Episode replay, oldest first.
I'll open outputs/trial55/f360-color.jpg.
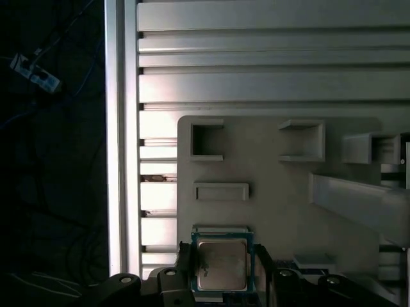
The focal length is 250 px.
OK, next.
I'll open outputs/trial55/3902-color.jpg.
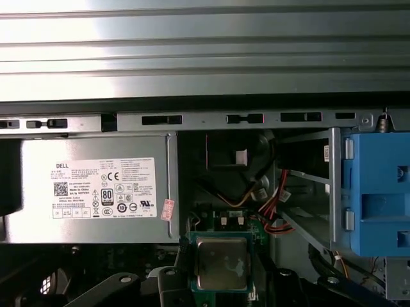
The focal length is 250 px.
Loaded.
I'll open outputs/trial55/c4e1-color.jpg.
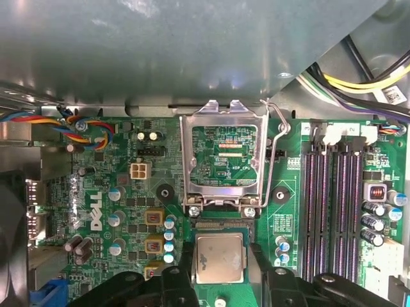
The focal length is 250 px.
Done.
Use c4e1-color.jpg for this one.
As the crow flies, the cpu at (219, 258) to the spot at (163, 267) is 1.4 inches.
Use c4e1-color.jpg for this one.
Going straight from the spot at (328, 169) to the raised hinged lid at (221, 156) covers 2.6 inches.
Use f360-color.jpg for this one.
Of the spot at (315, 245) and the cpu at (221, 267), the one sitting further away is the spot at (315, 245).
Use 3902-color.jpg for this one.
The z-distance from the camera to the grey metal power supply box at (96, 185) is 7.1 inches.
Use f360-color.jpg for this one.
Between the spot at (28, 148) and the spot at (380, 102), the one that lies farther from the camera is the spot at (28, 148).
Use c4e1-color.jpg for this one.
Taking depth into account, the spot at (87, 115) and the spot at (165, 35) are 5.1 inches apart.
